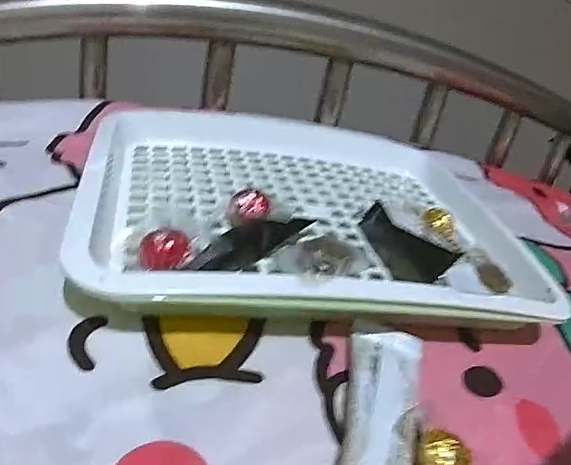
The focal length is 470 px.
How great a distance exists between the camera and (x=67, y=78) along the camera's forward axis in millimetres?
1388

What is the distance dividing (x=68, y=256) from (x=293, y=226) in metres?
0.132

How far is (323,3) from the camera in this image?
57.97 inches

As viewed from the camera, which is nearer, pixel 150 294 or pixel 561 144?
pixel 150 294

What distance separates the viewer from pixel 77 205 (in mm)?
240

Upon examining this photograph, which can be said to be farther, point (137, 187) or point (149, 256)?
point (137, 187)

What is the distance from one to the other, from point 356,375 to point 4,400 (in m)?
0.159

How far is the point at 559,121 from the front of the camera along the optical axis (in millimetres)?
646

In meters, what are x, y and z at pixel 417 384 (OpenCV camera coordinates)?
(0.068, 0.073, 0.222)

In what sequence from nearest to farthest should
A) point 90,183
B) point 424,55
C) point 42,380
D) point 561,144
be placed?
point 42,380 < point 90,183 < point 424,55 < point 561,144

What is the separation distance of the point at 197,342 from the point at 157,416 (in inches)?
1.88

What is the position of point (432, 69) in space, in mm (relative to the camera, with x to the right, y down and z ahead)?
(187, -216, 556)

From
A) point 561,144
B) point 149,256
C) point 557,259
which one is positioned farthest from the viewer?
point 561,144

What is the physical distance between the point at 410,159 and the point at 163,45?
1211mm

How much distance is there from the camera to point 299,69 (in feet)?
5.143

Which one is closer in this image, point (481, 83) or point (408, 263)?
point (408, 263)

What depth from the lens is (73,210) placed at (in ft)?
0.769

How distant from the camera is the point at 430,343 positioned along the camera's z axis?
0.261m

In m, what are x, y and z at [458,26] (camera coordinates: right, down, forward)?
(0.664, -0.823, 1.590)

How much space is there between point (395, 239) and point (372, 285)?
0.075 meters

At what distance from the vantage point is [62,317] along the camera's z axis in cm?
20.7

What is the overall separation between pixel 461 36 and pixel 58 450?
1.865 m

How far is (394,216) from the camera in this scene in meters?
0.329
